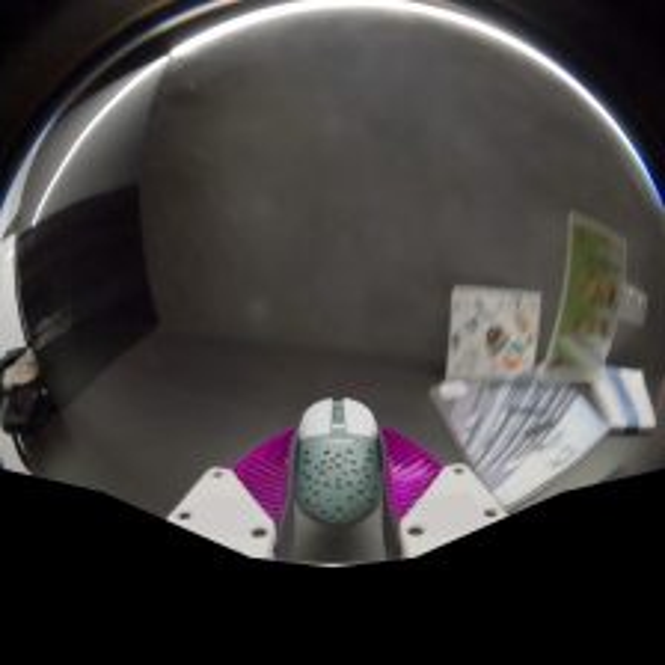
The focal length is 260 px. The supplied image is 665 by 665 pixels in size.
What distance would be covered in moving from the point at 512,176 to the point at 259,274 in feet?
1.68

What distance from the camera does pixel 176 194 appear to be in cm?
43.9

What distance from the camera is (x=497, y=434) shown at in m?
0.28

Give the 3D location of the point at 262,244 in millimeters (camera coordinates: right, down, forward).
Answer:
(-132, -163, 457)

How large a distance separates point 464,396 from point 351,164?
1.345 feet

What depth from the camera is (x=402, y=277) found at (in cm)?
42.9

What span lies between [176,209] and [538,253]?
0.75 metres

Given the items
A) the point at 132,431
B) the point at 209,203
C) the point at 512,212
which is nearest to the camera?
the point at 132,431

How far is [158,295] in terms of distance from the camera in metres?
0.57

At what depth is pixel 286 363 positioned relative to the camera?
467mm

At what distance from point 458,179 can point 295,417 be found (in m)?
0.45

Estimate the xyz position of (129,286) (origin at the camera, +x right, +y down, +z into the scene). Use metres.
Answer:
(-0.510, -0.113, 0.491)

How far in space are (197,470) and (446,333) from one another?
45.8cm

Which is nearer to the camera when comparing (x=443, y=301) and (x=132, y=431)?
(x=132, y=431)

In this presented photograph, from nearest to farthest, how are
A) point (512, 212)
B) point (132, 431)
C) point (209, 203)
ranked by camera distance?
point (132, 431) < point (512, 212) < point (209, 203)

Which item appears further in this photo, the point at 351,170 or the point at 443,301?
the point at 443,301

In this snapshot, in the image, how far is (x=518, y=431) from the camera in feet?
0.89

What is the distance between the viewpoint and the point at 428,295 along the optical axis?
431mm

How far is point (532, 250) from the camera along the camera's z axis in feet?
1.13

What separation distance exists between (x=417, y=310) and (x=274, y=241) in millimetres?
286

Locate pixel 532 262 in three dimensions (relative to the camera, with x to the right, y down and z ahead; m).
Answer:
(0.365, -0.126, 0.354)

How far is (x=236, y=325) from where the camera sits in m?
0.55

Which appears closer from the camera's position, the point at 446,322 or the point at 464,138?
the point at 464,138
